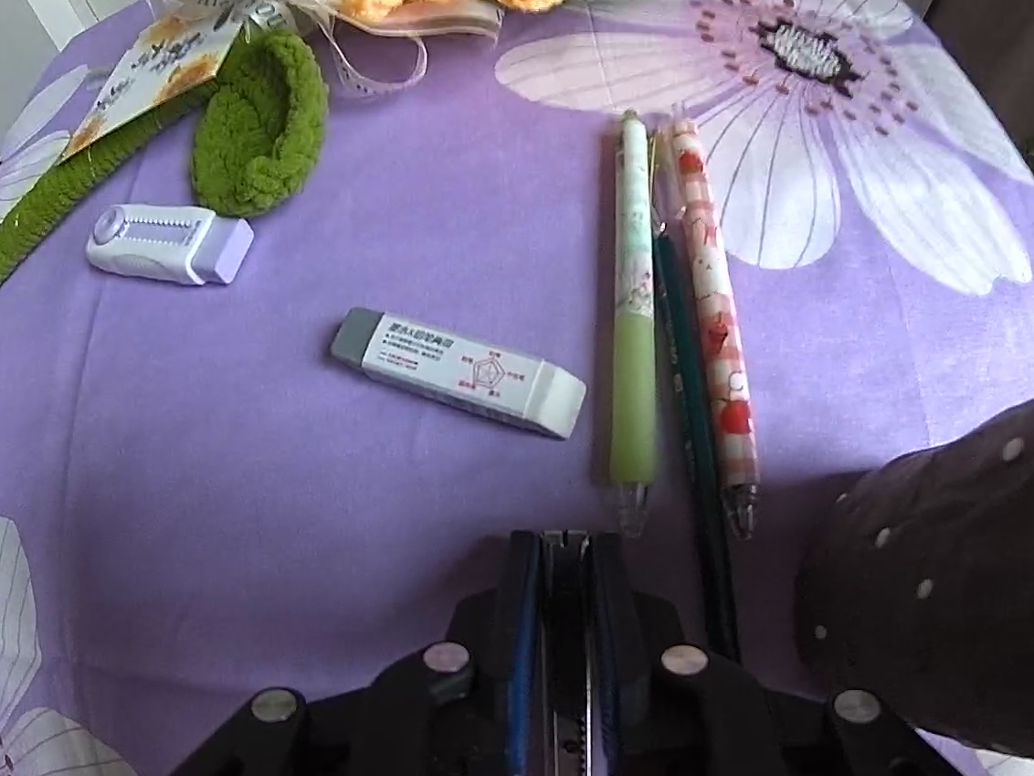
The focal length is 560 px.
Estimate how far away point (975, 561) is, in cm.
6.4
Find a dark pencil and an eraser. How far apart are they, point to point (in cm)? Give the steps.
Dark pencil: at (689, 380), depth ≈ 13.9 cm
Eraser: at (460, 376), depth ≈ 13.2 cm
Offset in the image plane ≈ 5.6 cm
Depth offset = 13.9 − 13.2 = 0.7 cm
Straight-line distance = √(offset in the image plane² + depth offset²) = √(5.6² + 0.7²) = 5.6 cm
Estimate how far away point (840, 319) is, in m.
0.15
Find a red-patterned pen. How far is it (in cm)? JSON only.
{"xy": [716, 307], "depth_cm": 14.1}
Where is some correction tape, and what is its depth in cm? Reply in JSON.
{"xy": [168, 243], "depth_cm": 14.0}
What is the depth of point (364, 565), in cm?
12.6
